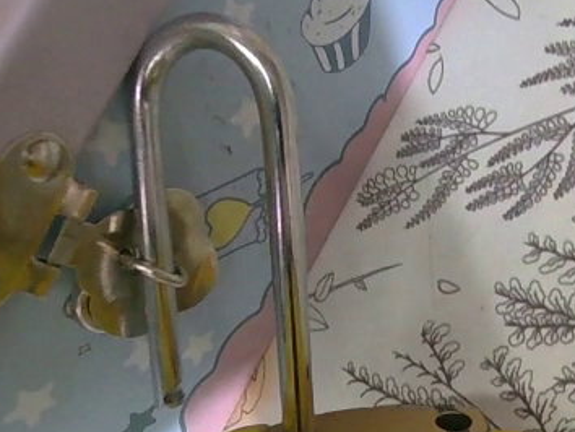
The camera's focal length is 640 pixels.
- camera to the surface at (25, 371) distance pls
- The estimated depth of the surface at (25, 371) from the camera is 9.2 centimeters.
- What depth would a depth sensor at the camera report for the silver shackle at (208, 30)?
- In camera coordinates, the silver shackle at (208, 30) has a depth of 7.9 centimeters.
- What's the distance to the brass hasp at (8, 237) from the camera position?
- The brass hasp at (8, 237) sits 7.7 centimeters from the camera.
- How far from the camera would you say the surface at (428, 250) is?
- Looking through the camera, the surface at (428, 250) is about 11.6 centimeters away.
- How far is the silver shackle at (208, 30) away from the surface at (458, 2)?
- The distance separating the silver shackle at (208, 30) and the surface at (458, 2) is roughly 7.1 centimeters.
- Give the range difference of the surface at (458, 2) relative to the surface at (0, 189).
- How much farther the surface at (458, 2) is than the surface at (0, 189) from the camera: 5.4 centimeters.
